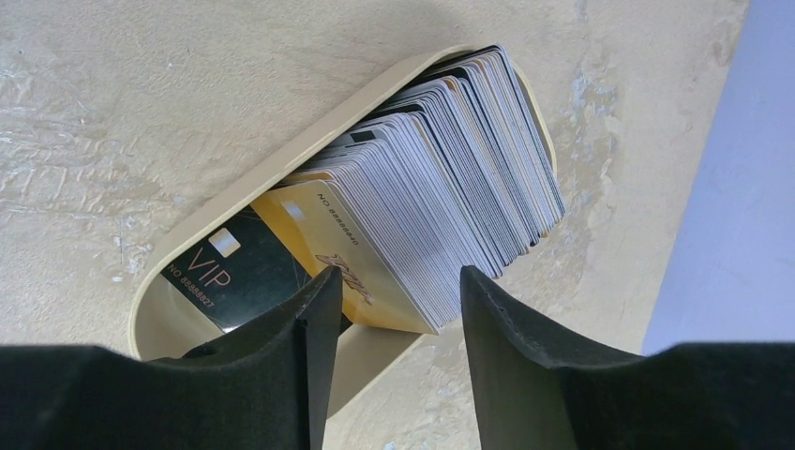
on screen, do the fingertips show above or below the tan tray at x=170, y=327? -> above
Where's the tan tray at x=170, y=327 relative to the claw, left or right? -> left
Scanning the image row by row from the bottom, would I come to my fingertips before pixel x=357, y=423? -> no
